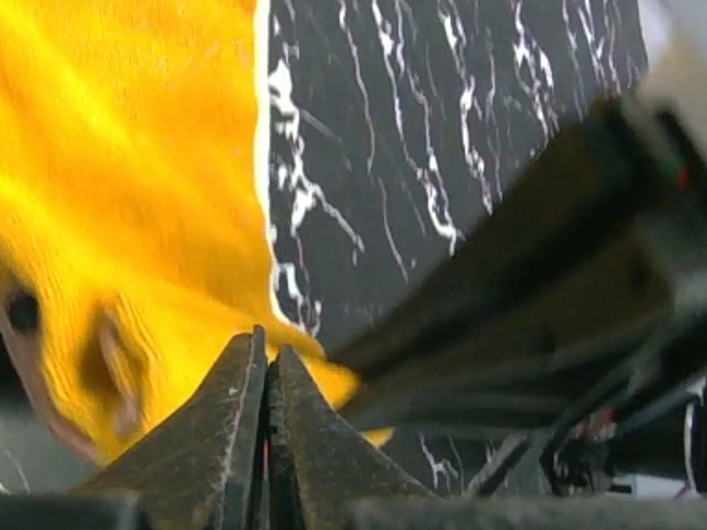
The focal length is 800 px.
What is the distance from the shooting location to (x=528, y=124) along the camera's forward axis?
1.743 ft

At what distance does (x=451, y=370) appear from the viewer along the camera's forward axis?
22.7 cm

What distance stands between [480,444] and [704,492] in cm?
18.1

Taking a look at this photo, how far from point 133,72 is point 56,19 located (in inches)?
1.28

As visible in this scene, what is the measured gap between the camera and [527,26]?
53.6 centimetres

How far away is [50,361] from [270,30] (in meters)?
0.183

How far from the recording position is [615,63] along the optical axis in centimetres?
66.8

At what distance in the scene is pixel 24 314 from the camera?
21.2 cm

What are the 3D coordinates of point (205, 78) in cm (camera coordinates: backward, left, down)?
(-28.5, 5.4, -6.8)

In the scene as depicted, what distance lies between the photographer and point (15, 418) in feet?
0.769

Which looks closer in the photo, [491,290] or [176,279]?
[491,290]

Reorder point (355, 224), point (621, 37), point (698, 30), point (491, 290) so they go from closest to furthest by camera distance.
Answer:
point (698, 30) < point (491, 290) < point (355, 224) < point (621, 37)

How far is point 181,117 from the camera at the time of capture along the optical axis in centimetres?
27.7

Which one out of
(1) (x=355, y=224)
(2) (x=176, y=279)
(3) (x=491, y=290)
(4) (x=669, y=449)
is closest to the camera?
(3) (x=491, y=290)

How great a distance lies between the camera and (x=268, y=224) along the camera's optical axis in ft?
1.074

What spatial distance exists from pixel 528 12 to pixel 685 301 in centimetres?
39.2

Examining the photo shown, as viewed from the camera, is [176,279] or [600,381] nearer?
[600,381]

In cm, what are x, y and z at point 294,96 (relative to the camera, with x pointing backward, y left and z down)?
(-34.4, 2.6, -7.3)

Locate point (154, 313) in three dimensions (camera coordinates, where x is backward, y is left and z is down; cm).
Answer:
(-23.1, 5.9, 1.4)

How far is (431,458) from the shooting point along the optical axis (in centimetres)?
42.2

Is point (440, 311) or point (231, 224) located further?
point (231, 224)

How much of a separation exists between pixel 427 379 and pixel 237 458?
0.474 ft

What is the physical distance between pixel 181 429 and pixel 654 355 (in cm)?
15.9
